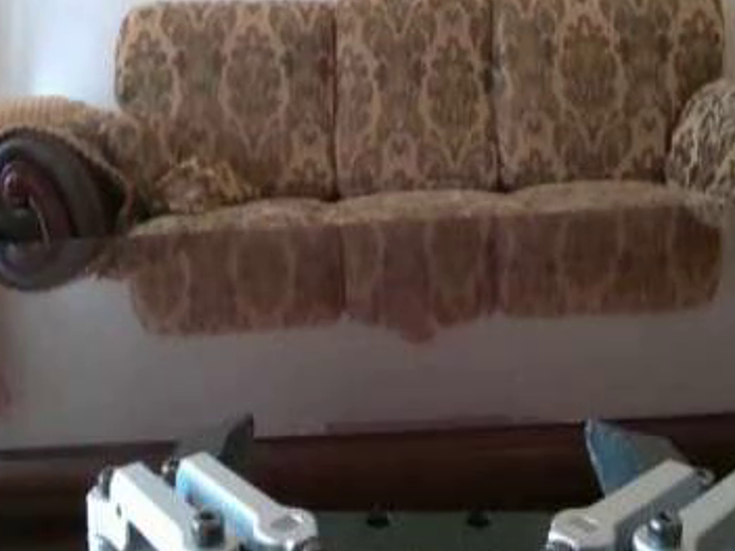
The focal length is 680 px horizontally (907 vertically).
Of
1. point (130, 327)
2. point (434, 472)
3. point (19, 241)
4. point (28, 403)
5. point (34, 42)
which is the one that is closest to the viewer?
point (434, 472)

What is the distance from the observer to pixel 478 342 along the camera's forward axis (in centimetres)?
66.5

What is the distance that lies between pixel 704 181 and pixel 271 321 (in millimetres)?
1526

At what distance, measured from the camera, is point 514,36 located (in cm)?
223.0

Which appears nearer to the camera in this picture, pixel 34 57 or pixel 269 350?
pixel 269 350

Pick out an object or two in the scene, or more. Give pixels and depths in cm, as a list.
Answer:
- table [434, 348]: 65.5 cm

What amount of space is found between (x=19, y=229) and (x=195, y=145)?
535mm

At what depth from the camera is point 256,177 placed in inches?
88.56

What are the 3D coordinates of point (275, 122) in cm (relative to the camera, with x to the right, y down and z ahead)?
(-30.7, -38.6, 225.7)

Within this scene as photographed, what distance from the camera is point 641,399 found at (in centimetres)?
52.4

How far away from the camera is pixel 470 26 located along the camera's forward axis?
2.257m

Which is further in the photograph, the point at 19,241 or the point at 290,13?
the point at 290,13

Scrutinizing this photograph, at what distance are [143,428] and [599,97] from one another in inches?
77.46

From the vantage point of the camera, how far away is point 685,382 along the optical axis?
549 mm

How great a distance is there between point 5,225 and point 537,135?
1.577m

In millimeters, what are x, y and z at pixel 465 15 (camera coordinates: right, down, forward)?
(333, -661, 2261)

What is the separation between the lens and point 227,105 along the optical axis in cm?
226.3

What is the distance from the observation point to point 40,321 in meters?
0.815
